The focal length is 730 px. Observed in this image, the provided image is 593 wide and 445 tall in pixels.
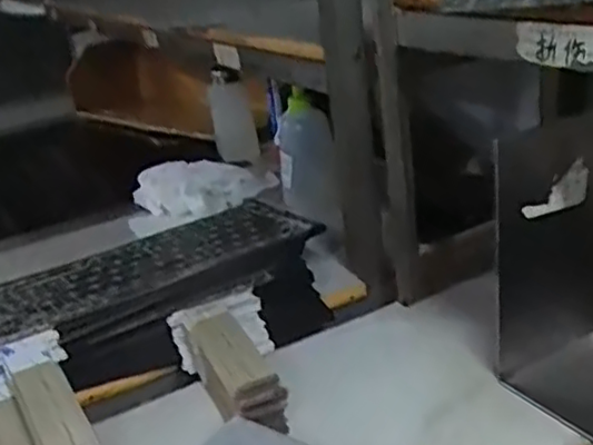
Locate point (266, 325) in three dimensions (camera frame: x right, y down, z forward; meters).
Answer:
(-0.024, 0.081, 0.577)

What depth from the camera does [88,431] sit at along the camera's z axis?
46.2cm

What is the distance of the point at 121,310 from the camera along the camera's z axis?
1.826 ft

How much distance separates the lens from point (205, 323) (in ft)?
1.809

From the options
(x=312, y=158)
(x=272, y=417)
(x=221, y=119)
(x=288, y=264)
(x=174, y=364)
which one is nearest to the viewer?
(x=272, y=417)

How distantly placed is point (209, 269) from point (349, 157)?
0.150 meters

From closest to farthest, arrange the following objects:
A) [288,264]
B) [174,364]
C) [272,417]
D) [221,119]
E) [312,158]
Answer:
[272,417] < [174,364] < [288,264] < [312,158] < [221,119]

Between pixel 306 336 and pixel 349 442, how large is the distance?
141 millimetres

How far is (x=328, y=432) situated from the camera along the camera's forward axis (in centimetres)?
46.8

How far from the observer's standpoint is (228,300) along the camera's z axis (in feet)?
1.872

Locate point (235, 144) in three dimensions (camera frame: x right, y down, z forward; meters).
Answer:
(-0.089, -0.115, 1.066)

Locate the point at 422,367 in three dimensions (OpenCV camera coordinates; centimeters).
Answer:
(8.6, 10.0, 50.2)

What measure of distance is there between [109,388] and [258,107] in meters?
0.612

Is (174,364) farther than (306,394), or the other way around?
(174,364)

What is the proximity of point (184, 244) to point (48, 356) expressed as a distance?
0.200m

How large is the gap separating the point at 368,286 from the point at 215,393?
20.5 cm

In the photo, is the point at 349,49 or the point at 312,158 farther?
the point at 312,158

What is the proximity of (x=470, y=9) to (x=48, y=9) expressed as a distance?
1603 millimetres

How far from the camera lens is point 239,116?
3.481 feet

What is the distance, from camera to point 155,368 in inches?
21.77

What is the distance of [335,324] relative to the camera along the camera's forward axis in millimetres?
601

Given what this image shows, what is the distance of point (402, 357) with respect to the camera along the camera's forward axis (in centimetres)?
51.9

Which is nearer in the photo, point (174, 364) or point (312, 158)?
point (174, 364)
